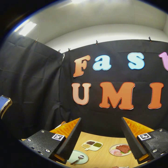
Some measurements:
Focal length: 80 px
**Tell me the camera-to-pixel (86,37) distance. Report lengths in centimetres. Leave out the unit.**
111.8

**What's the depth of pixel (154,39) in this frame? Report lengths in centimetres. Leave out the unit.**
49.1

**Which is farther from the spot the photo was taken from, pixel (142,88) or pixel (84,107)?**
pixel (84,107)

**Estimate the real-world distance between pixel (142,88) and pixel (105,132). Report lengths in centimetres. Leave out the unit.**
69.1

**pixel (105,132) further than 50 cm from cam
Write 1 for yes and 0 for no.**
1

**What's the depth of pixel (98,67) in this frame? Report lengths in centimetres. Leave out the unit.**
83.3

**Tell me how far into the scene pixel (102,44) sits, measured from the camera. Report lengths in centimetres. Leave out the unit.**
86.1

